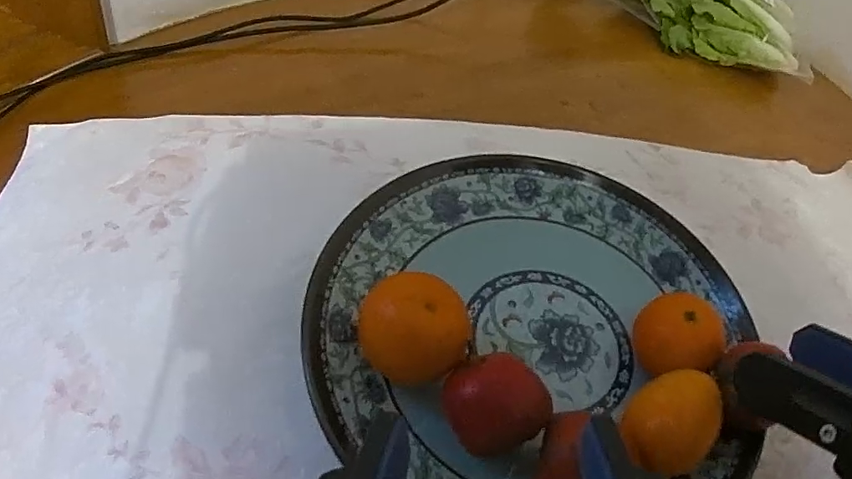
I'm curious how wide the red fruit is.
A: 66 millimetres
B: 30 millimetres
B
